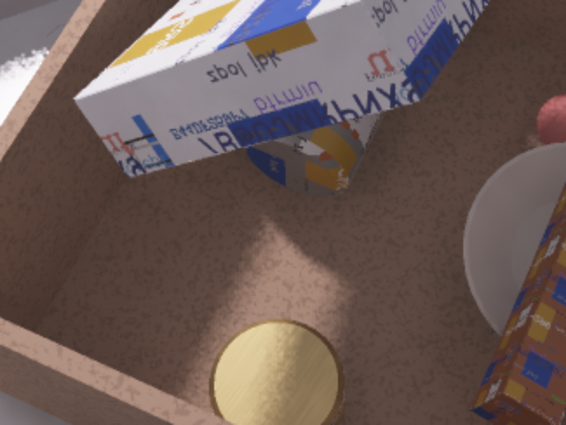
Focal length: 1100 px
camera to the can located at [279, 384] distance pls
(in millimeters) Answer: Somewhere near 691 millimetres.
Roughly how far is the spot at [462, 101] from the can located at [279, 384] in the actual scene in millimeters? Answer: Roughly 258 millimetres in a straight line.
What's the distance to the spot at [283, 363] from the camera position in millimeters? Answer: The spot at [283, 363] sits about 697 millimetres away.
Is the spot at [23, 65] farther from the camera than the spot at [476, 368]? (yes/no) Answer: yes
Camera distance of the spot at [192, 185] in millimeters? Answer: The spot at [192, 185] sits about 792 millimetres away.
